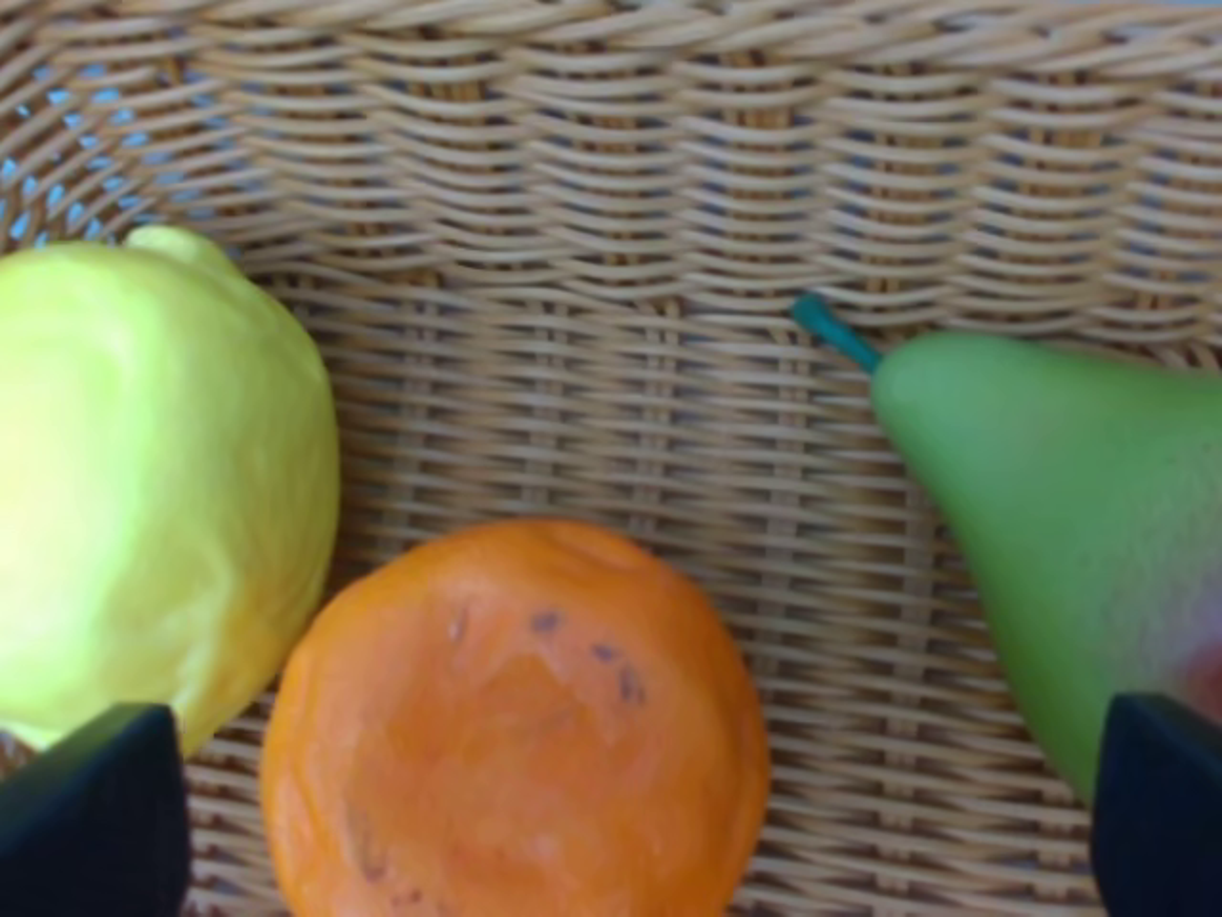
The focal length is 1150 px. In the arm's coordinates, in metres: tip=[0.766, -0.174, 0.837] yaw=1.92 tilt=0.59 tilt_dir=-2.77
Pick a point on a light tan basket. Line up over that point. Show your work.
Light tan basket: pixel (545, 220)
Going straight down, the gripper lands at: (650, 747)
Offset right in the picture ≈ -0.017 m
Offset up in the picture ≈ 0.091 m
Picture right, in the arm's axes = (cos(yaw), sin(yaw)) = (cos(1.92), sin(1.92)) = (-0.342, 0.940)
Picture up, in the arm's axes = (-sin(yaw), cos(yaw)) = (-0.940, -0.342)
Move = offset right × picture right + offset up × picture up = -0.017 × (-0.342, 0.940) + 0.091 × (-0.940, -0.342) = (-0.080, -0.047) m
New position = tip + move = (0.766, -0.174) + (-0.080, -0.047) = (0.686, -0.221) m
Distance to move = √((-0.080)² + (-0.047)²) = 0.093 m
Lined up before moving (within 0.02 m)? 0.093 ≥ 0.02, so no
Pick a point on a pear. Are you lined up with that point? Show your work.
Pear: pixel (1072, 467)
Going straight down, the gripper lands at: (650, 747)
Offset right in the picture ≈ 0.056 m
Offset up in the picture ≈ 0.036 m
Picture right, in the arm's axes = (cos(yaw), sin(yaw)) = (cos(1.92), sin(1.92)) = (-0.342, 0.940)
Picture up, in the arm's axes = (-sin(yaw), cos(yaw)) = (-0.940, -0.342)
Move = offset right × picture right + offset up × picture up = 0.056 × (-0.342, 0.940) + 0.036 × (-0.940, -0.342) = (-0.053, 0.040) m
New position = tip + move = (0.766, -0.174) + (-0.053, 0.040) = (0.713, -0.134) m
Distance to move = √((-0.053)² + 0.040²) = 0.066 m
Lined up (within 0.02 m)? 0.066 ≥ 0.02, so no
